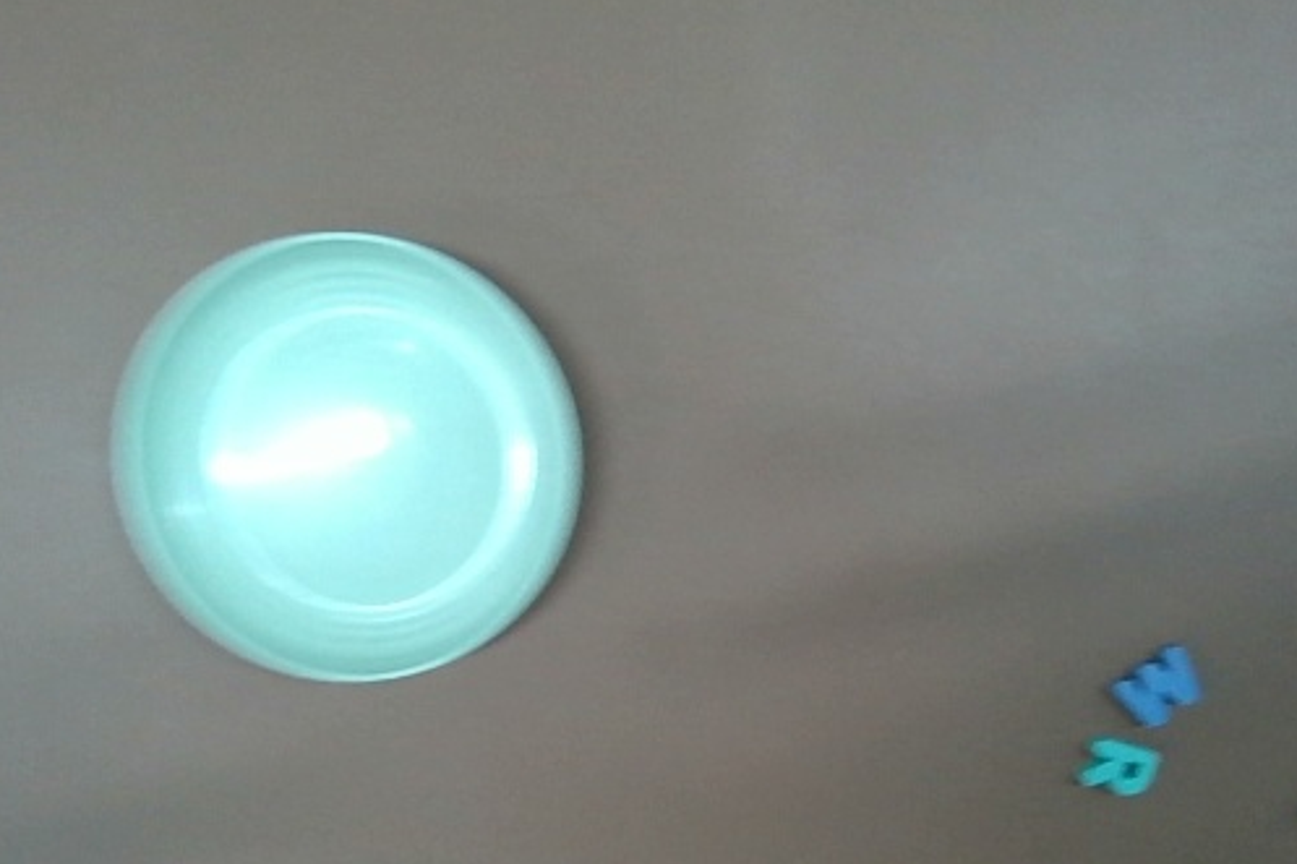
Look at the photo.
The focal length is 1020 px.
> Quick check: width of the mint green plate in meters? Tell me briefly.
Something like 0.206 m.
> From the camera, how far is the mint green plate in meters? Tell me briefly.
Depth: 0.469 m.
